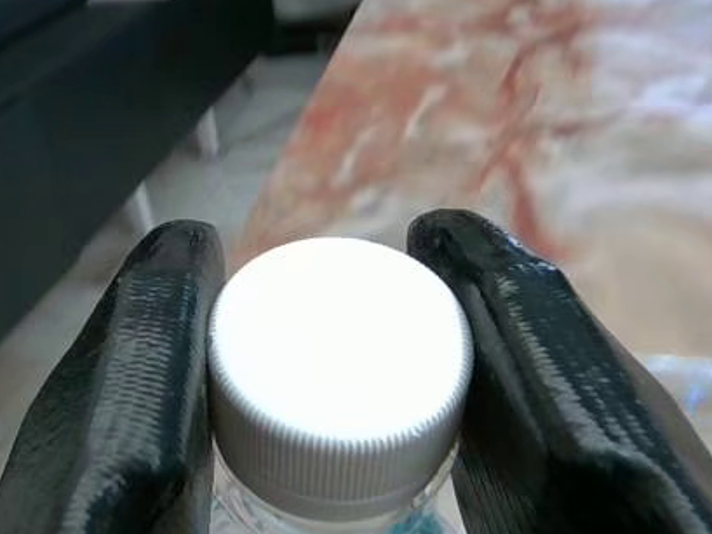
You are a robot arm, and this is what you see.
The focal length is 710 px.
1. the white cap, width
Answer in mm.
26 mm
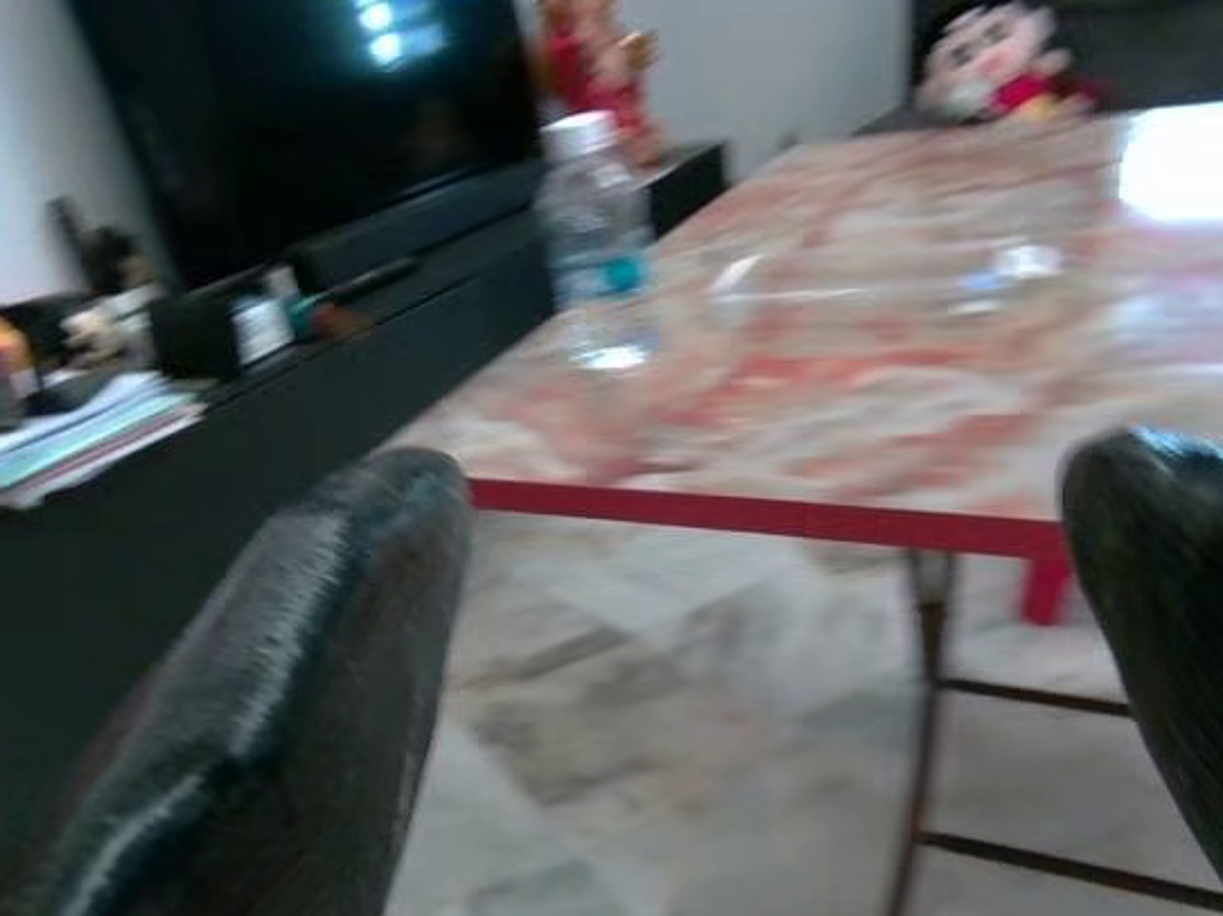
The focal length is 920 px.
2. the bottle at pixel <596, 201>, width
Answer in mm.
55 mm
